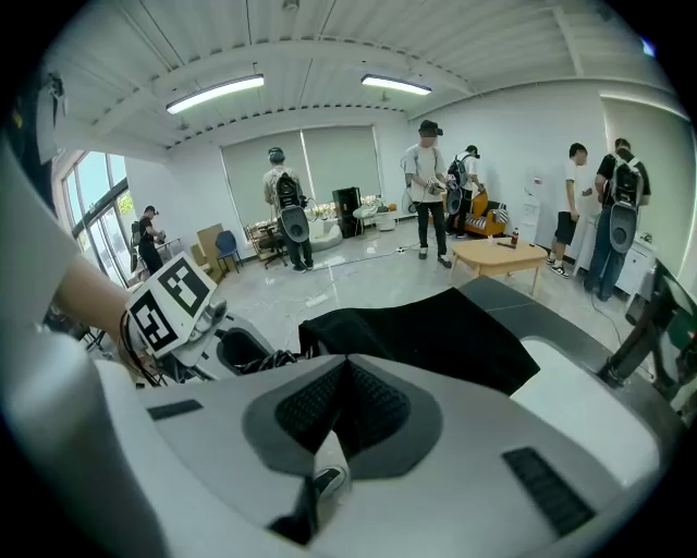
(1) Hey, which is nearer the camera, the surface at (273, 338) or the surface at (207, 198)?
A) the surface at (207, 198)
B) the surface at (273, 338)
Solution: B
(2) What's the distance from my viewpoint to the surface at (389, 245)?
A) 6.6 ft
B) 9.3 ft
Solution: B
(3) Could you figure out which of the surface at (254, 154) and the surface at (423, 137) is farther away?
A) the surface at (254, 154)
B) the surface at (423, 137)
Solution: A
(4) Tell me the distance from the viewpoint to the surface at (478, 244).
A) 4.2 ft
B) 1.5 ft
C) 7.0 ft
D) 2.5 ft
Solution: A
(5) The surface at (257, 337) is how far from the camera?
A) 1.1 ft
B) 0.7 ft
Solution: B
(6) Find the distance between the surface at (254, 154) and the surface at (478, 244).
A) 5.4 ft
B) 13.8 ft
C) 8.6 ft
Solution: B
